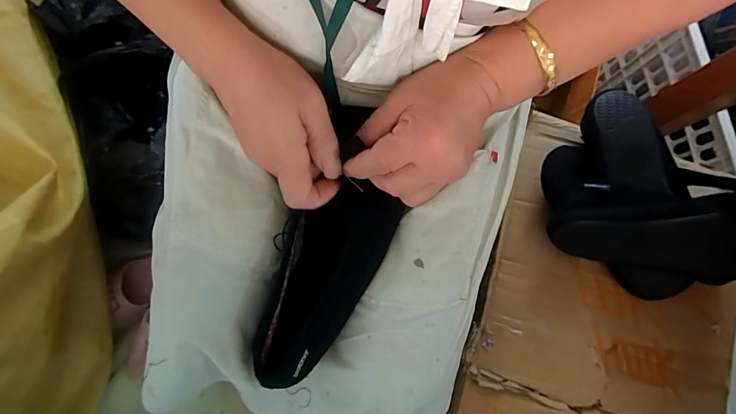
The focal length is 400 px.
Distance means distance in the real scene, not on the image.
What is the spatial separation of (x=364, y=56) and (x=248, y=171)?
168 mm

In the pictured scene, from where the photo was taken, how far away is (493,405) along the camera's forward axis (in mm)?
491

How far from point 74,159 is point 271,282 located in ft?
1.278

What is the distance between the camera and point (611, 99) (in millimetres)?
492

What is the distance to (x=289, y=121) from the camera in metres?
0.277

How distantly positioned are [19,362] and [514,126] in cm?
66.3

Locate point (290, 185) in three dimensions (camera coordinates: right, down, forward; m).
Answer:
(-0.058, -0.016, 0.291)

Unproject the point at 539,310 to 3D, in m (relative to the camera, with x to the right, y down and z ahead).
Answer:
(0.214, 0.131, 0.511)

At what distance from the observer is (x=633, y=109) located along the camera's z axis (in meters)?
0.481

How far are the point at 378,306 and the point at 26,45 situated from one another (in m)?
0.623

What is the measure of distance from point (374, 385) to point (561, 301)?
0.297 m

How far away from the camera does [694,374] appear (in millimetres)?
501

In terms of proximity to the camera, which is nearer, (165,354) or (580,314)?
(165,354)

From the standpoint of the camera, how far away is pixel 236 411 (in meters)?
0.718

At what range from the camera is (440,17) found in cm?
21.0

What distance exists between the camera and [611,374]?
0.485 meters

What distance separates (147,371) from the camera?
0.352m

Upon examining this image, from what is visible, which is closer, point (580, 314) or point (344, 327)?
point (344, 327)

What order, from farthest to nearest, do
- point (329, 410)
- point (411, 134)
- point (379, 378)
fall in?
point (329, 410)
point (379, 378)
point (411, 134)

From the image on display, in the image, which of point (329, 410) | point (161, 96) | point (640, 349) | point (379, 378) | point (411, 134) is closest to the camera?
point (411, 134)

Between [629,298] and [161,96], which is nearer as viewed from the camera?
[629,298]

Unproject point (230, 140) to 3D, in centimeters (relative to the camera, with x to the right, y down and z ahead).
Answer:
(-13.0, -6.2, 36.4)

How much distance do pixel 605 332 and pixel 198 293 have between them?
46.9cm
